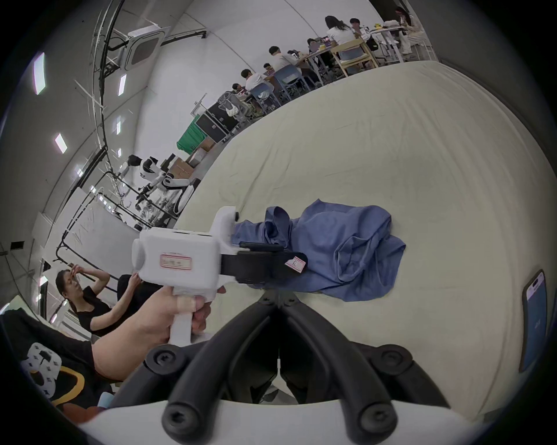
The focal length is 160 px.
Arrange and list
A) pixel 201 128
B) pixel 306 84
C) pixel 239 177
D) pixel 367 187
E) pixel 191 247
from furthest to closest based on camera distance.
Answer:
pixel 201 128 > pixel 306 84 > pixel 239 177 > pixel 367 187 > pixel 191 247

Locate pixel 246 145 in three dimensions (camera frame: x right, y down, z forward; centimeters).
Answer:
(-21.7, -52.4, 102.3)

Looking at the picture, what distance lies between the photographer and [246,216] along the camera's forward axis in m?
0.519

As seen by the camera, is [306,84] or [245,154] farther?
[306,84]

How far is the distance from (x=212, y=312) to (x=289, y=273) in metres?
0.312

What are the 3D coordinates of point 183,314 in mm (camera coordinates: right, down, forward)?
(-127, 123, 176)

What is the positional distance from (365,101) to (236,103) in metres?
3.599

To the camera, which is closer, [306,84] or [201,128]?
[306,84]

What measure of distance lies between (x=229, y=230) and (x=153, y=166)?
2.748 metres

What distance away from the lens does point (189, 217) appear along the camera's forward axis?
98.5 cm

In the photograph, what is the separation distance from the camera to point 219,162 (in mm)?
1249

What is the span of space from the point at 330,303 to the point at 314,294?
3.4 cm

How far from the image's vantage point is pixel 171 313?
16.6 centimetres

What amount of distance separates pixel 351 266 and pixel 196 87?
834.7 cm

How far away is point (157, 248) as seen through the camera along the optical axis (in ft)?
0.500

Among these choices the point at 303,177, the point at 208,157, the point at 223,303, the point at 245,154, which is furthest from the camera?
the point at 208,157

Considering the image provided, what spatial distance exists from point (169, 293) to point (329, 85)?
132.9 cm

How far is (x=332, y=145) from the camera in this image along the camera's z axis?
44.2 centimetres

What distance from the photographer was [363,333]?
0.579 ft

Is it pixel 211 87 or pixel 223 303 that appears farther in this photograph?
pixel 211 87

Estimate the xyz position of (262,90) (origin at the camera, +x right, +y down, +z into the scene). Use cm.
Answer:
(-32.8, -273.2, 267.5)

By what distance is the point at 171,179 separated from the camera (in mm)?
2342

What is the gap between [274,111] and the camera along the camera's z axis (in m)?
1.178
